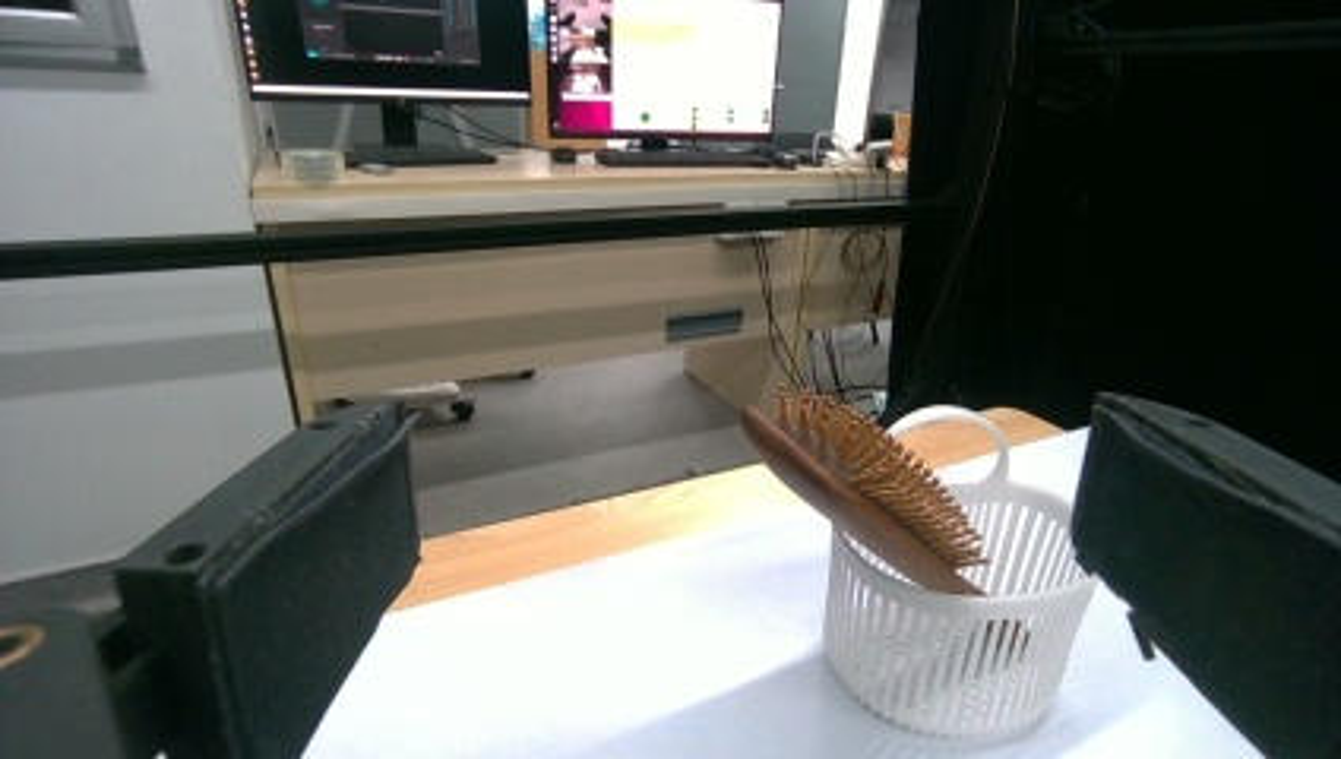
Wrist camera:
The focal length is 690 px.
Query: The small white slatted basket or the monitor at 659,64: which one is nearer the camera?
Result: The small white slatted basket
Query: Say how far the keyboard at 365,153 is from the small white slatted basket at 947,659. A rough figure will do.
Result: 61 in
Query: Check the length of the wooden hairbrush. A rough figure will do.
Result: 4 in
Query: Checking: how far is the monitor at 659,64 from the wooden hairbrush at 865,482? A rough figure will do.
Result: 65 in
